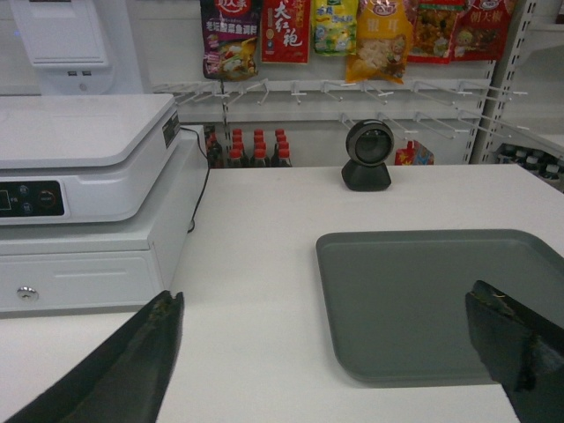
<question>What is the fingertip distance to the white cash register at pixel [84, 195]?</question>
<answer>Approx. 12.8 in</answer>
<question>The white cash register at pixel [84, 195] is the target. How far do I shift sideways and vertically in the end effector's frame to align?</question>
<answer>Left: 8.2 in / down: 3.4 in</answer>
